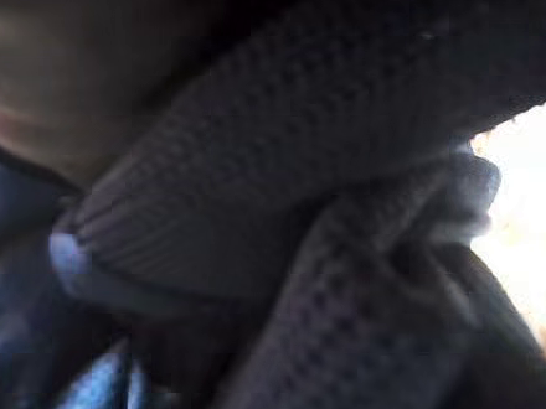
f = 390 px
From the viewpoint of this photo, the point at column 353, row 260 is 49 mm away.
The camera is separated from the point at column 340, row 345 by 47 mm.
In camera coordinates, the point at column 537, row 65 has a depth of 46 mm.
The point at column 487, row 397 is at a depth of 52 mm.
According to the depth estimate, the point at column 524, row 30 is 44 mm from the camera.
